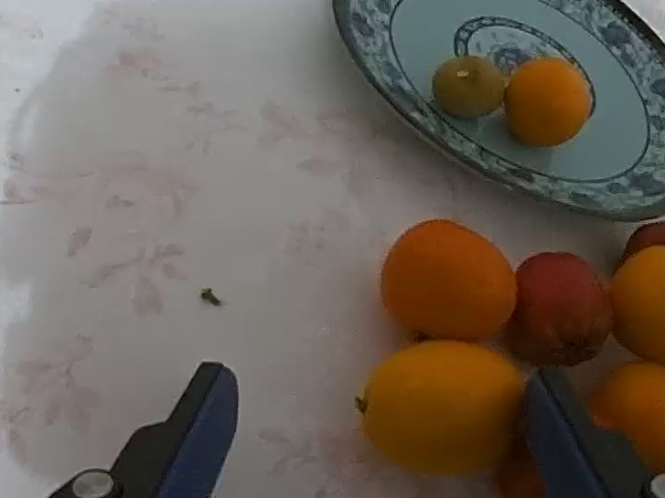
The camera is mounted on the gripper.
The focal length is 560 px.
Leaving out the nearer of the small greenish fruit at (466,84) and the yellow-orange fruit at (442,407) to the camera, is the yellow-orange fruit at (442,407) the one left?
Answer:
No.
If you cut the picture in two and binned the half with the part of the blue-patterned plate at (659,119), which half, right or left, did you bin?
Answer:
Right.
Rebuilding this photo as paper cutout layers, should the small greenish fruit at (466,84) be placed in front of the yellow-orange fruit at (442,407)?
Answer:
No.
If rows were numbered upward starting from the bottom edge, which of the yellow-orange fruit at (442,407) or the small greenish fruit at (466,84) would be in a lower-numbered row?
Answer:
The yellow-orange fruit.
